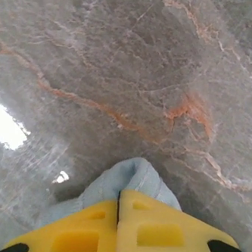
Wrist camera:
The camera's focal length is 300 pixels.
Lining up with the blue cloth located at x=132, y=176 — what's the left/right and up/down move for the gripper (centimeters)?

right 0.5 / up 0.3

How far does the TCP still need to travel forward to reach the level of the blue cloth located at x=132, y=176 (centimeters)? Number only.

1.1

